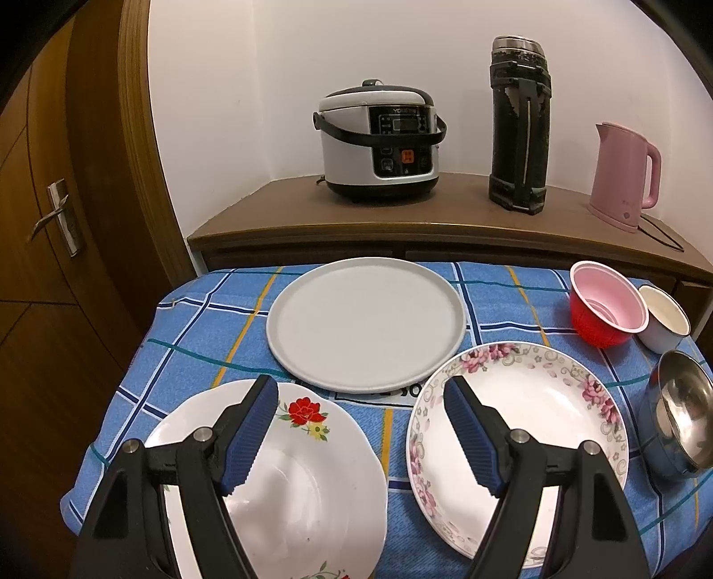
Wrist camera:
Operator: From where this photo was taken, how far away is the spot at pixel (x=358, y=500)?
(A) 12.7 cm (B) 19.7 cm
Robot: (A) 12.7 cm
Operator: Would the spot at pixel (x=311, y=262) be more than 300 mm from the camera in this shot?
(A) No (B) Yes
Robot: (B) Yes
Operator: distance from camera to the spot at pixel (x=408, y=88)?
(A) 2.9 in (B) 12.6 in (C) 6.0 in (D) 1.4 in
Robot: (B) 12.6 in
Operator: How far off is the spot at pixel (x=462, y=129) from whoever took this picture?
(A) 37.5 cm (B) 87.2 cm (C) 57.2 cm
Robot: (C) 57.2 cm
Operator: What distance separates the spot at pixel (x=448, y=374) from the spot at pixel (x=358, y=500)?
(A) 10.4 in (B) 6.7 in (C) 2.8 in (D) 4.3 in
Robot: (D) 4.3 in
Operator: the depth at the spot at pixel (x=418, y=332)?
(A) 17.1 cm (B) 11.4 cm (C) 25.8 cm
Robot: (C) 25.8 cm
